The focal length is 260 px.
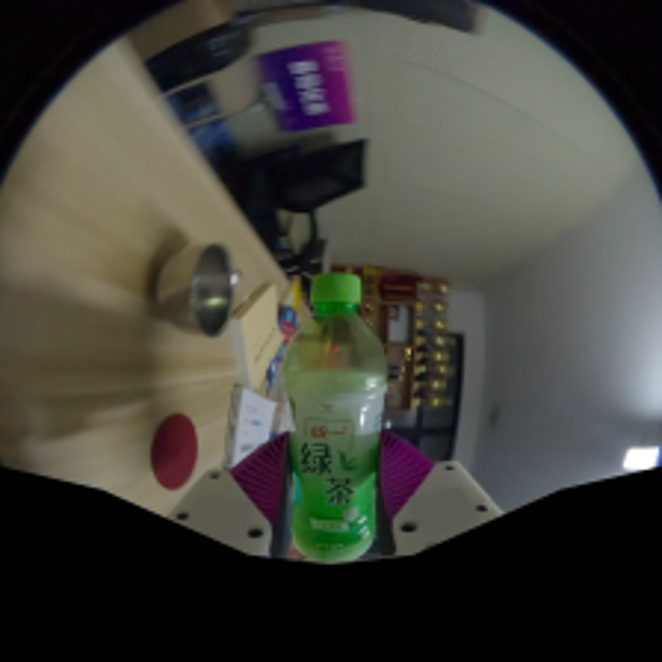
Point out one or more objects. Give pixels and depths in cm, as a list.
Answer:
- bottle [335,415]: 10.7 cm

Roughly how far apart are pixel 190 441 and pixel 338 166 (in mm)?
1346

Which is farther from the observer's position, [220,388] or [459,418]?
[459,418]

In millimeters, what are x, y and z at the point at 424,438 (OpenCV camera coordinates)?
(1381, 1651, 3483)

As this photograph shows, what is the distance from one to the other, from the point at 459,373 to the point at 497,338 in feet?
2.632

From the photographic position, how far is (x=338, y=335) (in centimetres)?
11.6

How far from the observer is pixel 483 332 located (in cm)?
358.1

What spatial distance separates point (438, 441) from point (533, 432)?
5.449 ft

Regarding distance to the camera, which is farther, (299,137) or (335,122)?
(299,137)

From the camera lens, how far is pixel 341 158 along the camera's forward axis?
1102 mm

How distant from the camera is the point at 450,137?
1045 millimetres

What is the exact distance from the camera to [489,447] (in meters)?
2.932

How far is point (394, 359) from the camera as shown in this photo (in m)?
3.437

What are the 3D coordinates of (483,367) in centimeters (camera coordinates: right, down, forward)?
(234.7, 59.8, 350.8)

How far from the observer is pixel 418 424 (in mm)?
3521

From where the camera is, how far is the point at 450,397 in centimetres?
350.6

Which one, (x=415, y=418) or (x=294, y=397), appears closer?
(x=294, y=397)

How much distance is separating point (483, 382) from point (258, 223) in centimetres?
381.9
